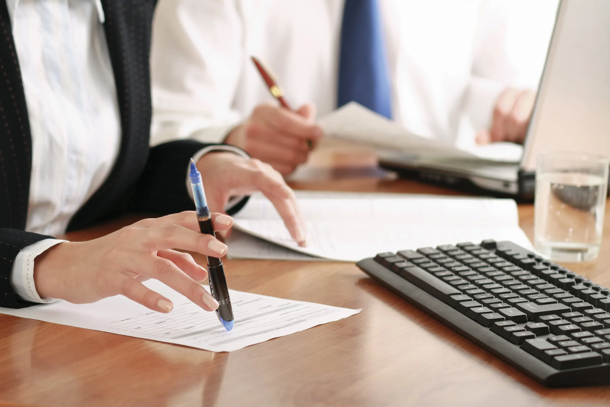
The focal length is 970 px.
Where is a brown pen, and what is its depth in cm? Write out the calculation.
Pixel: (274, 87)
Endpoints: (254, 57), (313, 148)
Apparent size = √((313 − 254)² + (148 − 57)²) = 108 px
Actual size ≈ 13.2 cm
Distance = focal length × actual size ÷ apparent size = 970 × 13.2 ÷ 108 = 118.6 cm
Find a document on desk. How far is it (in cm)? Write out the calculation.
Pixel: (376, 223)
Endpoints: (235, 227), (518, 218)
Apparent size = √((518 − 235)² + (227 − 218)²) = 283 px
Actual size ≈ 28.3 cm
Distance = focal length × actual size ÷ apparent size = 970 × 28.3 ÷ 283 = 97.0 cm
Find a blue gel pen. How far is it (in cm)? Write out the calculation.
Pixel: (211, 261)
Endpoints: (191, 158), (229, 329)
Apparent size = √((229 − 191)² + (329 − 158)²) = 175 px
Actual size ≈ 12.7 cm
Distance = focal length × actual size ÷ apparent size = 970 × 12.7 ÷ 175 = 70.4 cm
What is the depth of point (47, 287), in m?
0.739
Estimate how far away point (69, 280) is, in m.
0.729
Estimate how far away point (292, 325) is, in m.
0.716
